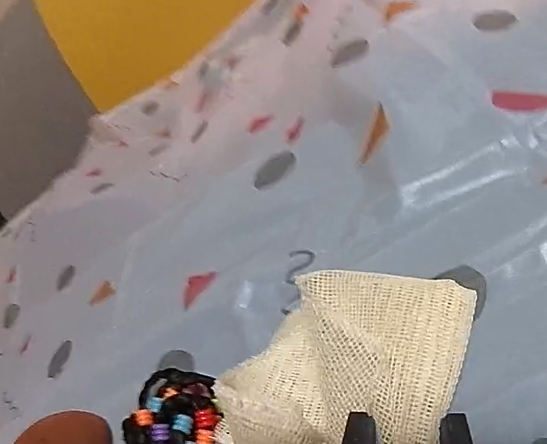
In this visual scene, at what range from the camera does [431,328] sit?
0.435ft

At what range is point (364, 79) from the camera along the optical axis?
0.930 ft

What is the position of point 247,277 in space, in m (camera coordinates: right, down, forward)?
(-0.013, 0.027, 0.239)

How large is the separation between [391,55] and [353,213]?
124 millimetres

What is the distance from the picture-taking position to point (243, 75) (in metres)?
0.532

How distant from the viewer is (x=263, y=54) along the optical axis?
0.515m

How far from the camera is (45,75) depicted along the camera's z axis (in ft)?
2.791

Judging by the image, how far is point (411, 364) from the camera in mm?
126

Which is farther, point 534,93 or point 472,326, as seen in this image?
point 534,93

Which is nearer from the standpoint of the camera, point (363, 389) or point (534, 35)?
point (363, 389)

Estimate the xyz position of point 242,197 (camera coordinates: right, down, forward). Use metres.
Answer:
(-0.020, -0.016, 0.303)

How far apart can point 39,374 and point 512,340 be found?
0.332 meters

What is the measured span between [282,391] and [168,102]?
26.98 inches

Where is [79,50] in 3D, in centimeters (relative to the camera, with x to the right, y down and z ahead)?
(-38.4, -33.0, 82.3)

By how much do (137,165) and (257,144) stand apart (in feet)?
0.877

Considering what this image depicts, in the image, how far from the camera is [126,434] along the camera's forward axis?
0.163 metres

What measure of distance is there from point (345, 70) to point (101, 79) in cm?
67.3

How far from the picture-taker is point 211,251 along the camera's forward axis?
279mm

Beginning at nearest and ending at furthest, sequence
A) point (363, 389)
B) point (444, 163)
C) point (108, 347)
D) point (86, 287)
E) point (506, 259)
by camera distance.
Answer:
point (363, 389) < point (506, 259) < point (444, 163) < point (108, 347) < point (86, 287)

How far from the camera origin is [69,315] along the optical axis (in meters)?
0.356

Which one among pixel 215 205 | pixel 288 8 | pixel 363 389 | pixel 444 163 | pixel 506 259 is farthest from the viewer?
pixel 288 8

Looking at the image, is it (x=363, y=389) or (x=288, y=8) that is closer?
(x=363, y=389)

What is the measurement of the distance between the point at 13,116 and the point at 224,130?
677mm
